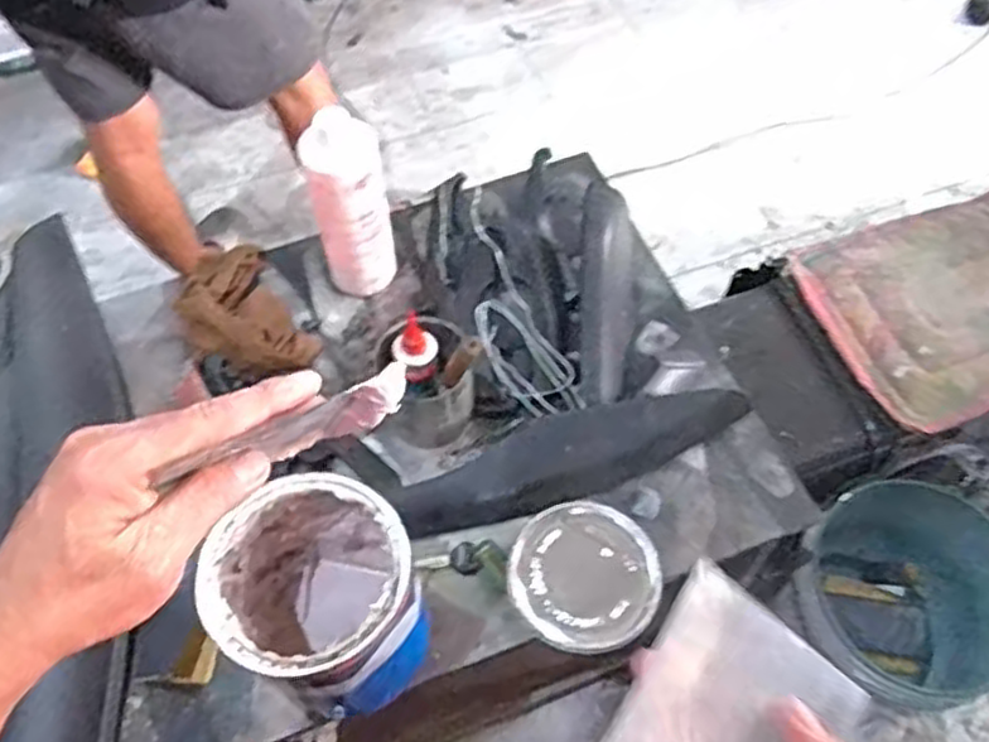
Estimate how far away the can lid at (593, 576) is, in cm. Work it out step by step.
Opposite edges: (506, 576), (662, 576)
Physical size ≈ 15.7 cm
Apparent size = 662 - 506 = 156 px
Focal length ≈ 860 px
Depth = focal length × physical size / apparent size = 860 × 15.7 / 156 = 86.6 cm
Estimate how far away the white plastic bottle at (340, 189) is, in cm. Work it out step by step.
Opposite edges: (327, 106), (380, 292)
Physical size ≈ 21.8 cm
Apparent size = √((380 - 327)² + (292 - 106)²) = 193 px
Depth = focal length × physical size / apparent size = 860 × 21.8 / 193 = 97.1 cm
